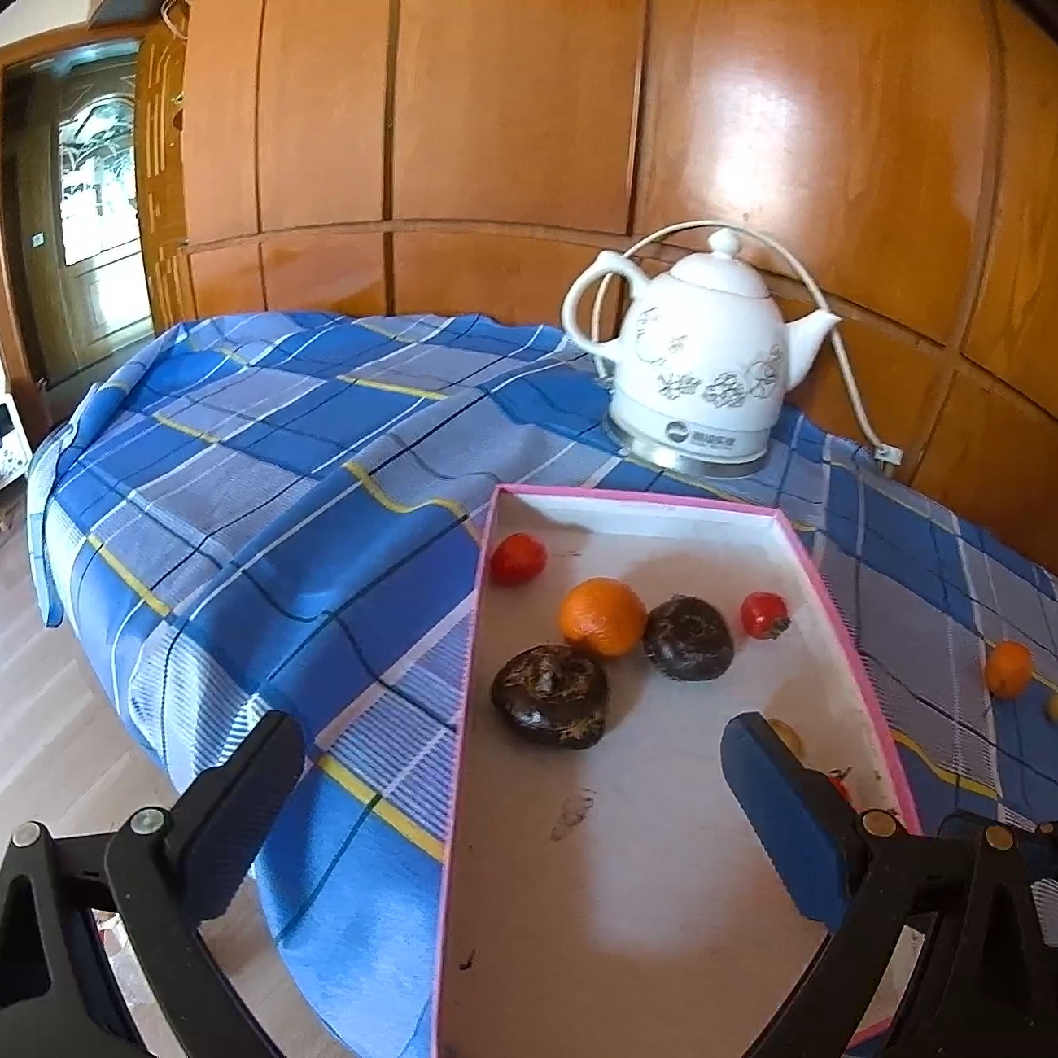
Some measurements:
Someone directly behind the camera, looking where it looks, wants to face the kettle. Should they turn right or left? right
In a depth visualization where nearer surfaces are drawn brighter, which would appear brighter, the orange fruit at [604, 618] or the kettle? the orange fruit
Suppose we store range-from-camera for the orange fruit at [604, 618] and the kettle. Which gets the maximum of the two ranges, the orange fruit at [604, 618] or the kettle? the kettle
